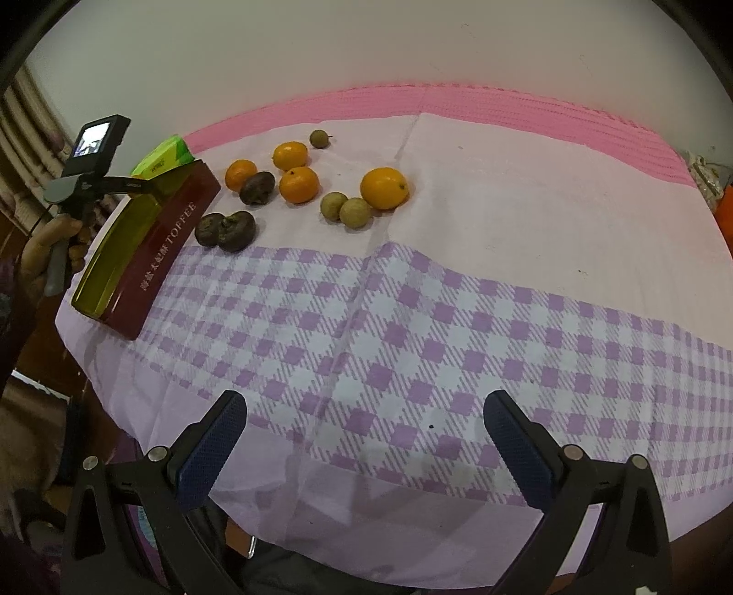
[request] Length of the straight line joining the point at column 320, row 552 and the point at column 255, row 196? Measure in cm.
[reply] 30.1 cm
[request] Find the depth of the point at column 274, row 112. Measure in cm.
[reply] 42.1 cm
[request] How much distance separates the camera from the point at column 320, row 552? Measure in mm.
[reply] 115 mm
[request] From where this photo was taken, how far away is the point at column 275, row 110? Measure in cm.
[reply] 42.4 cm
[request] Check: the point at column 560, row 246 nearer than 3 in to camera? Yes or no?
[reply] no
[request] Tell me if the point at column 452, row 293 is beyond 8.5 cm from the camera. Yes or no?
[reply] yes
